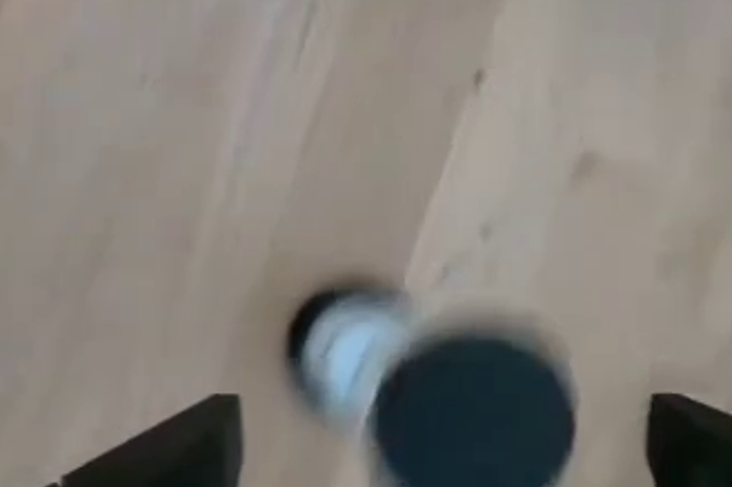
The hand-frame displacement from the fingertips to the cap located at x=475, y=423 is 0.01 metres right, 0.02 metres down and 0.03 metres forward.
